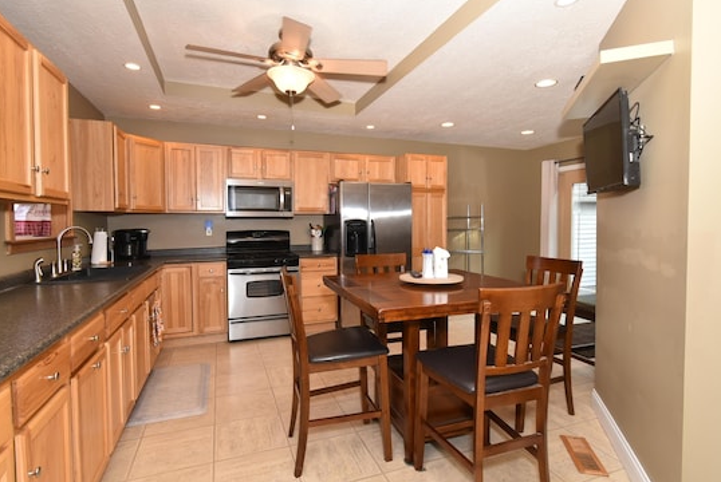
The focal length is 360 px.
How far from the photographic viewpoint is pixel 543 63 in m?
2.63

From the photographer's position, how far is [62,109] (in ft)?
6.85

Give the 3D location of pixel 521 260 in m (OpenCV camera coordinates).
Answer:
(2.63, 0.31, 5.85)

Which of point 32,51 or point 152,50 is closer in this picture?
point 32,51

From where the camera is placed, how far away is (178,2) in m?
2.11

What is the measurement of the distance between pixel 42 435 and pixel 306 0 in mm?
2384

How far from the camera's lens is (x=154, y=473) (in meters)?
1.90

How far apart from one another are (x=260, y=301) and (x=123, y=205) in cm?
163

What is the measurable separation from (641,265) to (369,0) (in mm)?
2088

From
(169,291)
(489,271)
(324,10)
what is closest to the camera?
(324,10)

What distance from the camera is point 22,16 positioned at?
205 centimetres

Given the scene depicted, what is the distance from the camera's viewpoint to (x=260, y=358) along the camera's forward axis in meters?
3.52

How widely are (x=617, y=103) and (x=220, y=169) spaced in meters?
3.73

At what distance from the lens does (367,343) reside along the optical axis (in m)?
2.05

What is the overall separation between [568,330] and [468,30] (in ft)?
6.68

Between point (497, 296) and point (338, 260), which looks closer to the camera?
point (497, 296)

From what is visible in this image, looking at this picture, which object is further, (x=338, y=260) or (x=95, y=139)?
(x=338, y=260)

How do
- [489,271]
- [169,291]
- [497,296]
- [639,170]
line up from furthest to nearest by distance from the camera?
[489,271] → [169,291] → [639,170] → [497,296]

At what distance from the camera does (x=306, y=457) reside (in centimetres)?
205

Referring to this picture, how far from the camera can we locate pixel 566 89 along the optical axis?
124 inches

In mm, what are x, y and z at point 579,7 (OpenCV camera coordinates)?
(1203, -1286, 1948)

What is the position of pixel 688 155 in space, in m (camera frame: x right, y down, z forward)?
(1.25, -0.33, 1.37)

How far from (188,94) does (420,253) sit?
3.20m
